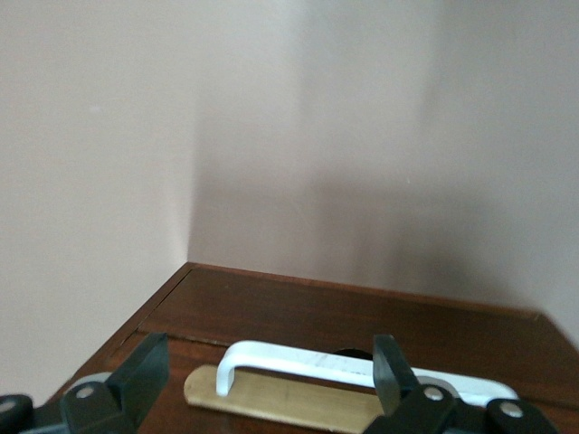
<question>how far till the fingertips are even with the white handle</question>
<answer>2.7 cm</answer>
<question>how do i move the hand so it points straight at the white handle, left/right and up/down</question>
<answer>0.4 cm left and 1.5 cm down</answer>
